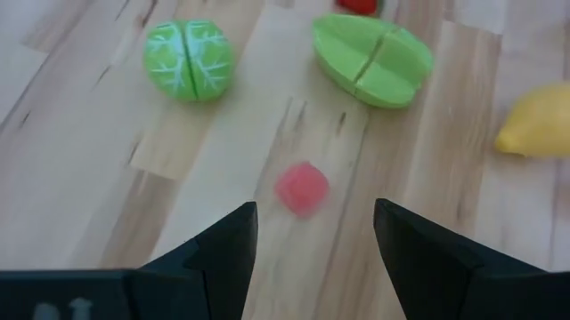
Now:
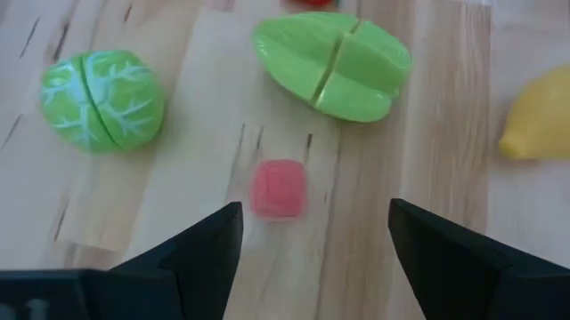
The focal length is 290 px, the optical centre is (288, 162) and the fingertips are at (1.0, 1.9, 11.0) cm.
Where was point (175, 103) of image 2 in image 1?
[237, 72]
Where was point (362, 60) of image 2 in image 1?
[397, 56]
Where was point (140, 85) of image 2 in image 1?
[223, 50]
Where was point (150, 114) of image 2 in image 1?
[225, 74]
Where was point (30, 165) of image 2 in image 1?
[114, 104]
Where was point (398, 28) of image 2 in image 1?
[426, 38]
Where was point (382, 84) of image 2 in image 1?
[410, 75]
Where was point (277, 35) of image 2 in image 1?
[332, 27]
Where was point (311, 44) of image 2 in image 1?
[359, 37]
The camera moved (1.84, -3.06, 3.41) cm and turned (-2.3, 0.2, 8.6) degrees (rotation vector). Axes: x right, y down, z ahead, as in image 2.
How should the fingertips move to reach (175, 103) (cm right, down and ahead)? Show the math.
Match in image 1: (237, 72)
Lens distortion: small
Without the rotation = (237, 72) rotated by (2.3, -0.2, -8.6) degrees = (221, 68)
Parallax in x = 221 − 175 = 46 px
Pixels from centre = 221 − 288 = -67 px
Depth = (focal length × move right − pixels from centre × move ahead) / parallax = (290 × 1.84 − (-67) × 3.41) / 46 = (533.6 − (-228.47)) / 46 = 762.07 / 46 = 16.6 cm
Right of the camera = (x − centre x) × depth / focal length = (175 − 288) × 16.6 / 290 = -6.5 cm
Down from the camera = (y − centre y) × depth / focal length = (103 − 162) × 16.6 / 290 = -3.4 cm
Offset = (right, down, depth) − fingertips = (-6.5, -3.4, 16.6) − (1.0, 1.9, 11.0) = (-7.5, -5.3, 5.6) cm
If I closed now, would that point be between the fingertips? no
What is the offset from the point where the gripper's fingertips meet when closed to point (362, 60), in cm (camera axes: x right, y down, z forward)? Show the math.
Match in image 1: (397, 56)
Lens distortion: small
Without the rotation = (397, 56) rotated by (2.3, -0.2, -8.6) degrees = (379, 27)
Parallax in y = 27 − 60 = -33 px
Pixels from centre = 27 − 162 = -135 px
Depth = (focal length × move down − pixels from centre × move ahead) / parallax = (290 × (-3.06) − (-135) × 3.41) / (-33) = (-887.4 − (-460.35)) / (-33) = -427.05 / (-33) = 12.9 cm
Right of the camera = (x − centre x) × depth / focal length = (362 − 288) × 12.9 / 290 = 3.3 cm
Down from the camera = (y − centre y) × depth / focal length = (60 − 162) × 12.9 / 290 = -4.5 cm
Offset = (right, down, depth) − fingertips = (3.3, -4.5, 12.9) − (1.0, 1.9, 11.0) = (2.3, -6.4, 1.9) cm
If I closed now, would that point be between the fingertips? no
